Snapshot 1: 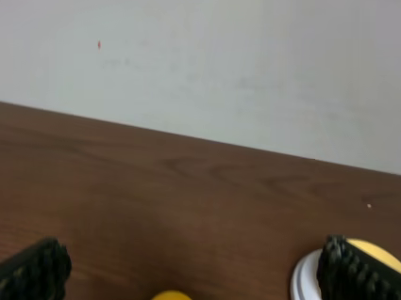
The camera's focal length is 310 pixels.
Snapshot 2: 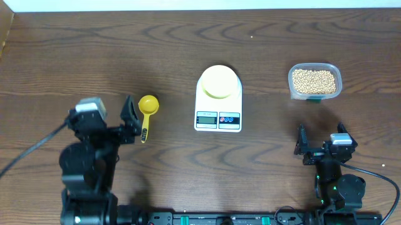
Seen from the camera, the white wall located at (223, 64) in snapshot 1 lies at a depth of 570 millimeters.
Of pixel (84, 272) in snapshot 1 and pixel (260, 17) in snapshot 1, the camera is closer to pixel (84, 272) in snapshot 1.
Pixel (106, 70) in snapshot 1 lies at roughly 588 millimeters from the camera.
